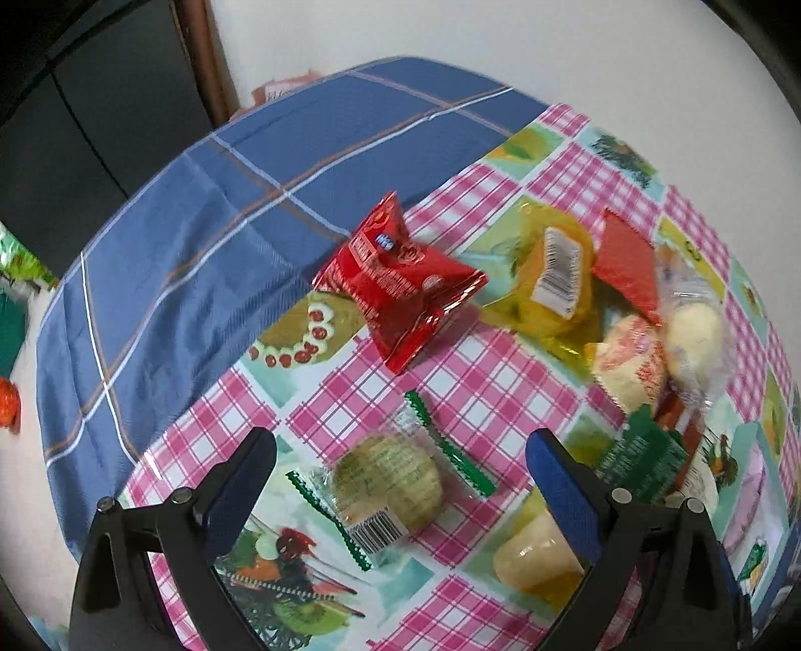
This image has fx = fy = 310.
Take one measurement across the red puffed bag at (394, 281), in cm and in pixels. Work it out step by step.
Real size ≈ 6.6 cm
Edges: (350, 239), (442, 326)
Size in pixels = √((442 - 350)² + (326 - 239)²) = 127 px
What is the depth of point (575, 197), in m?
0.22
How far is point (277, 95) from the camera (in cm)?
51.5
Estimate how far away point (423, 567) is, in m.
0.13
